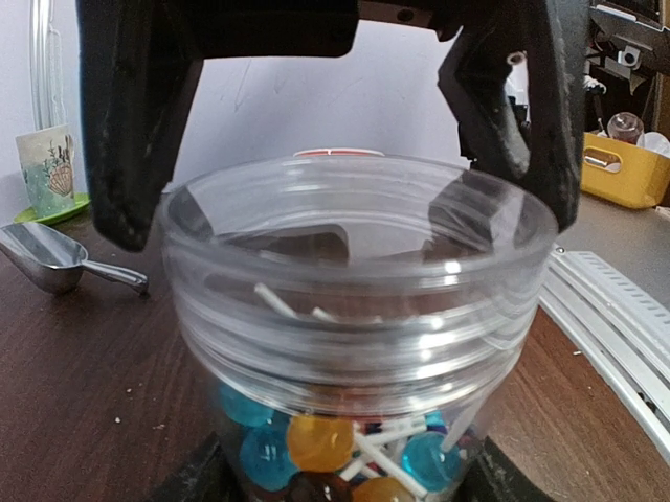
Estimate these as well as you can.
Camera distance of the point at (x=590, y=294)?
About 10.0 inches from the camera.

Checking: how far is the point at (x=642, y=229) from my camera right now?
Roughly 16.8 inches.

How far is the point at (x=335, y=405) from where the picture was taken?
2.4 inches from the camera.

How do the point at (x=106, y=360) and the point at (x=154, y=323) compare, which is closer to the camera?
It looks like the point at (x=106, y=360) is nearer.

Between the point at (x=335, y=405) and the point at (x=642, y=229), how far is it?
Close to 24.0 inches.

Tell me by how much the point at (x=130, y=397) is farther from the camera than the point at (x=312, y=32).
It's 2.3 inches deeper.

